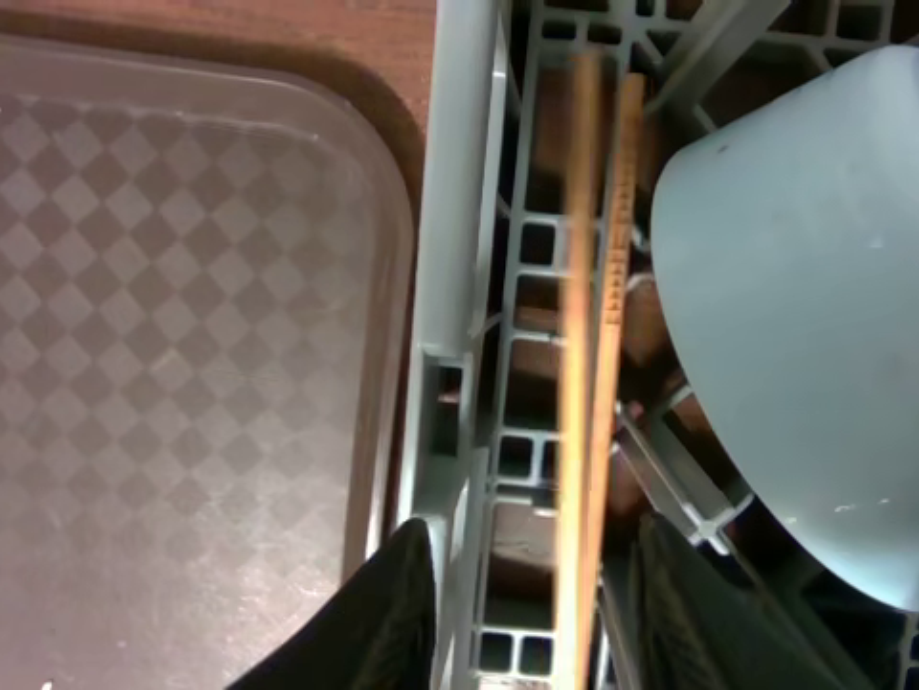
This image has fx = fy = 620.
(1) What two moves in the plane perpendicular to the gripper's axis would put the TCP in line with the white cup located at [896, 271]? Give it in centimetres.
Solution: right 5.8 centimetres and up 4.1 centimetres
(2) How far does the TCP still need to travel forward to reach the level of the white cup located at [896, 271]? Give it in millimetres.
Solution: approximately 21 millimetres
